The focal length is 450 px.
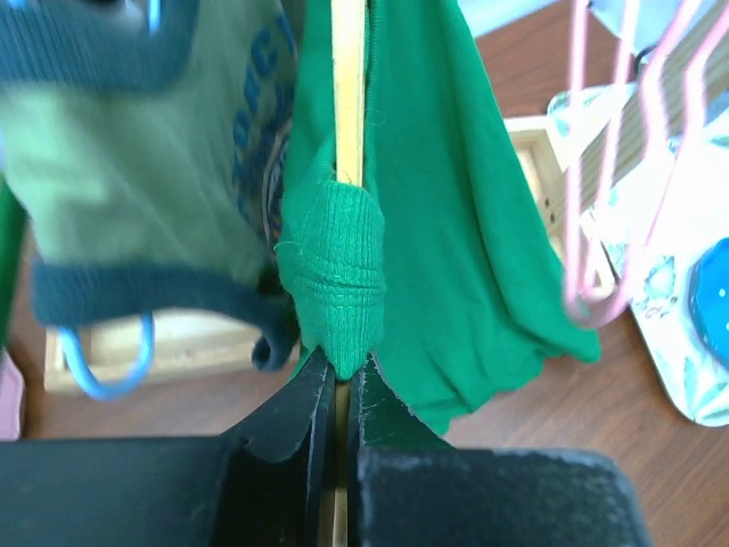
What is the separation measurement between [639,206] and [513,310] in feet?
1.00

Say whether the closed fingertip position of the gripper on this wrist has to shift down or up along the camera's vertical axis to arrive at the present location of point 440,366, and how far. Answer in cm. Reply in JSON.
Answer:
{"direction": "down", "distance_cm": 6.1}

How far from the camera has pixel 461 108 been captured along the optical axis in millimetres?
300

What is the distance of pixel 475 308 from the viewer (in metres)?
0.41

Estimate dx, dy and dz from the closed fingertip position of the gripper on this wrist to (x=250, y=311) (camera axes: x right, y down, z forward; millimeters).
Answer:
(-52, -7, 73)

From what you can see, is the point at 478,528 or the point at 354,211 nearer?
the point at 478,528

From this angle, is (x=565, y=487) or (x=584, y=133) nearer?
(x=565, y=487)

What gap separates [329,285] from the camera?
11.3 centimetres

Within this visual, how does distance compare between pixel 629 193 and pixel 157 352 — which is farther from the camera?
pixel 629 193

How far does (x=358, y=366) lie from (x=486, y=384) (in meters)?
0.36

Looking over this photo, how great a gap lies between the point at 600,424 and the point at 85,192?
0.52m

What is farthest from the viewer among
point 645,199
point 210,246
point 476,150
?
point 645,199

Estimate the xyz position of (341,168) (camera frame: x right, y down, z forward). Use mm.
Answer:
(-7, -26, 107)

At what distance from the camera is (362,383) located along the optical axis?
105 mm

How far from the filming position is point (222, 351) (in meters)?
0.41

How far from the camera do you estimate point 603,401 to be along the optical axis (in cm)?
48.6

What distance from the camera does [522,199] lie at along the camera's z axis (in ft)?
1.13

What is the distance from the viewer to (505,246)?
0.36 meters

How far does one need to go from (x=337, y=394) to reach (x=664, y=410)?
518 millimetres

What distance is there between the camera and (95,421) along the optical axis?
0.43 metres

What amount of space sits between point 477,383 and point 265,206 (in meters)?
0.27

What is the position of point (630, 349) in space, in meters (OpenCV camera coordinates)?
(0.299, 0.083, 0.509)

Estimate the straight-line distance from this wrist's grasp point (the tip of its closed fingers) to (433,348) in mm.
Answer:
278

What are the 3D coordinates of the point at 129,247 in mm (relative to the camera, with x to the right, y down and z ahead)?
(-61, -7, 111)

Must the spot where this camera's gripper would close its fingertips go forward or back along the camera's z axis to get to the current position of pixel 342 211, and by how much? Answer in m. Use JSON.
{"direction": "back", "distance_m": 0.038}

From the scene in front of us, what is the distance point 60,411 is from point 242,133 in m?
0.36

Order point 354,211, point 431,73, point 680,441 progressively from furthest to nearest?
1. point 680,441
2. point 431,73
3. point 354,211
